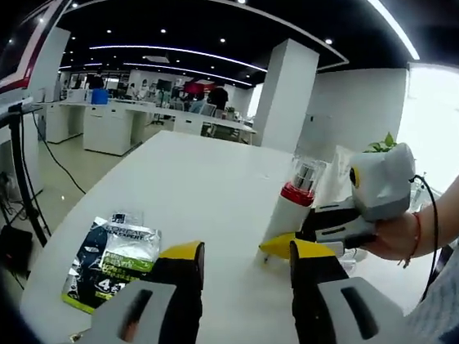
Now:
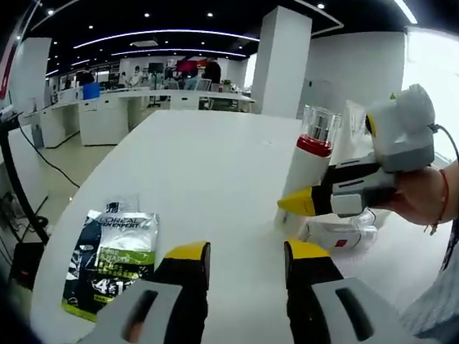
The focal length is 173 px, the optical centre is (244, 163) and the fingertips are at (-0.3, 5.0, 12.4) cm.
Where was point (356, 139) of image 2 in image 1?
[343, 180]
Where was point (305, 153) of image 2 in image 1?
[287, 201]
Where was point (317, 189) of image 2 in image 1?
[298, 234]
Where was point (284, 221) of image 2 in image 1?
[265, 262]
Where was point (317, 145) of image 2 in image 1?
[299, 194]
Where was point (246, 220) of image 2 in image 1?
[236, 247]
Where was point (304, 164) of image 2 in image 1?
[286, 212]
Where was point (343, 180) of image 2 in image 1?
[324, 226]
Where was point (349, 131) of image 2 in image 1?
[337, 173]
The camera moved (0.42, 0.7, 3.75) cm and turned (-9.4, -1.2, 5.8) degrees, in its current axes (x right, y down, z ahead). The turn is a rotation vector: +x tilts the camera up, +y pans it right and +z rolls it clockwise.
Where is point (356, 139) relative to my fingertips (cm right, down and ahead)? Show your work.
Match in image 1: (343, 180)
Lens distortion: too large to triangulate
Depth ≈ 23.7 cm
Right of the camera ≈ 18.3 cm
Down from the camera ≈ -3.9 cm
Offset = (right, down, depth) − fingertips = (18.3, -3.9, 23.7) − (-0.3, 5.0, 12.4) = (18.6, -8.9, 11.3) cm
Between the fingers? no
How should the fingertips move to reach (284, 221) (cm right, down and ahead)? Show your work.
Match in image 1: (265, 262)
Lens distortion: too large to triangulate
Depth ≈ 21.6 cm
Right of the camera ≈ 5.3 cm
Down from the camera ≈ 7.8 cm
Offset = (right, down, depth) − fingertips = (5.3, 7.8, 21.6) − (-0.3, 5.0, 12.4) = (5.6, 2.8, 9.2) cm
Between the fingers? no
